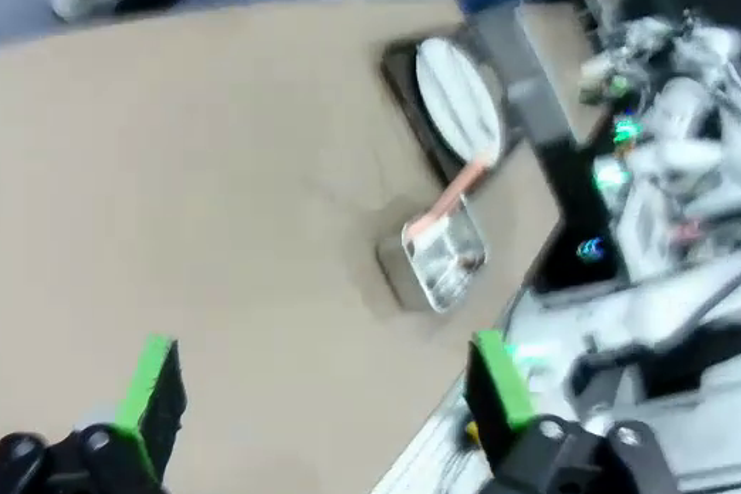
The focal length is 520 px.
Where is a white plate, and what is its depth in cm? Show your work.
Pixel: (463, 110)
Edge pixels: (427, 39), (486, 157)
Size in pixels = √((486 − 427)² + (157 − 39)²) = 132 px
Real size ≈ 24.6 cm
Depth = focal length × real size ÷ size in pixels = 520 × 24.6 ÷ 132 = 96.9 cm
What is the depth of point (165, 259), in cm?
46.7
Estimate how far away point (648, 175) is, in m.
1.858
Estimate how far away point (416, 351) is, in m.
0.656
